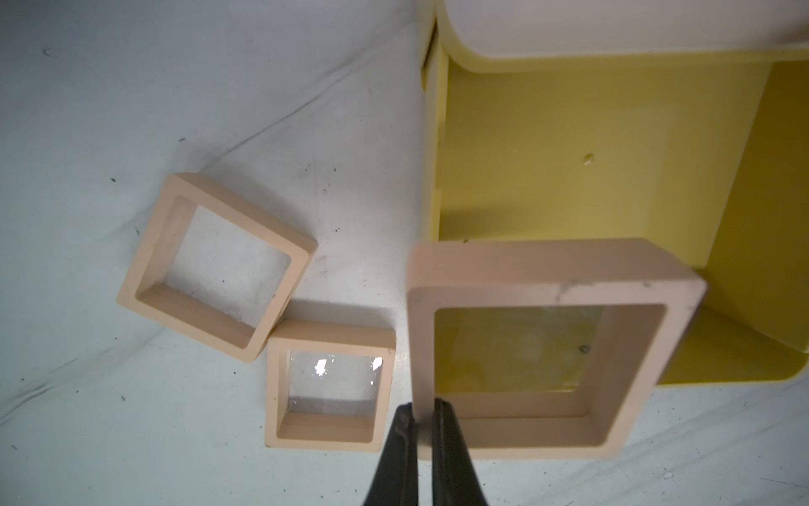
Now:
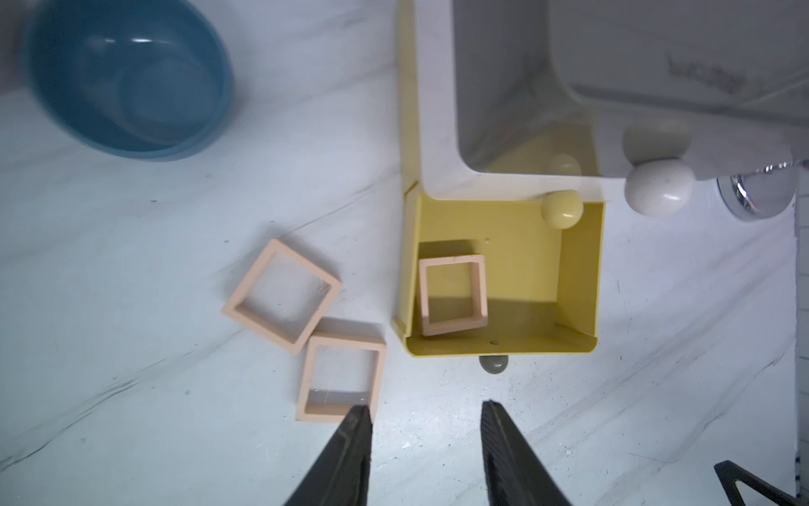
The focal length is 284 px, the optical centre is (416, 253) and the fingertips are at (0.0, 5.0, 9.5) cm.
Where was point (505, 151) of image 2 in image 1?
out of view
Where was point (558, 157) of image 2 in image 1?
out of view
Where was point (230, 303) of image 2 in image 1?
[127, 289]
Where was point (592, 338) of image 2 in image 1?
[795, 353]
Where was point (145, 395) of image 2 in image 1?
[67, 402]
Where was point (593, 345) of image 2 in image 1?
[797, 366]
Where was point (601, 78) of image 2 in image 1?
out of view
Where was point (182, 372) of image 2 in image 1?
[108, 373]
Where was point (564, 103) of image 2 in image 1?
out of view
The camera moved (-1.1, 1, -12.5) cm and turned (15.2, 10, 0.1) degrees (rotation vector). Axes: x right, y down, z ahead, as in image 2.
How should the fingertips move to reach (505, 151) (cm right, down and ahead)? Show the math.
Same point in image 1: out of view, so can't triangulate
Estimated depth ~ 12.2 cm
Right of the camera ~ 3.8 cm
Down from the camera ~ -4.1 cm
Offset = (right, down, depth) - fingertips = (3.8, -4.1, 12.2) - (0.0, 5.0, 9.5) = (3.8, -9.1, 2.7) cm
Between the fingers? no
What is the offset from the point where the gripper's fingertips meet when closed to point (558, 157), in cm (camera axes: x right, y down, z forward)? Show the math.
Same point in image 1: out of view, so can't triangulate
Estimated depth ~ 12.6 cm
Right of the camera ~ 6.3 cm
Down from the camera ~ -4.0 cm
Offset = (right, down, depth) - fingertips = (6.3, -4.0, 12.6) - (0.0, 5.0, 9.5) = (6.3, -9.0, 3.1) cm
Between the fingers? no
